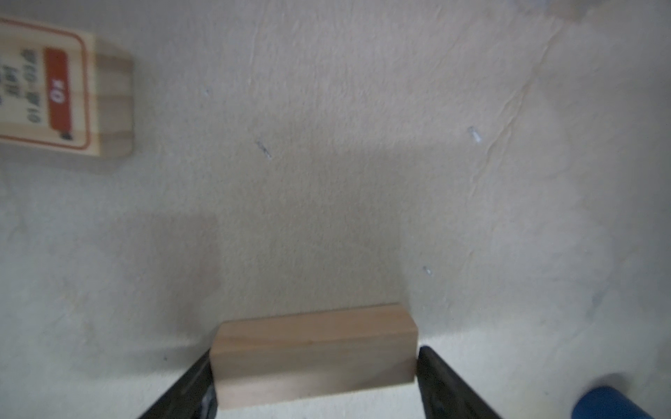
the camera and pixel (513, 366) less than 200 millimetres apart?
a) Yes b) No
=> a)
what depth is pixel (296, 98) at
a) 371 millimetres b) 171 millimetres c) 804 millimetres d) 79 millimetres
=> d)
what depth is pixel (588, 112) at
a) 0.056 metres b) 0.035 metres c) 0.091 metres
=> c)
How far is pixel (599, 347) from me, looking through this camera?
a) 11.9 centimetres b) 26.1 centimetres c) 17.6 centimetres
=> a)
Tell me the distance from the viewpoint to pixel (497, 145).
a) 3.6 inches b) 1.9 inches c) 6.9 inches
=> a)
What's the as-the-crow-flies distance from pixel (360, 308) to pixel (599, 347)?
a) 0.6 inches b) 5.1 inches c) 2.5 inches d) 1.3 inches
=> b)
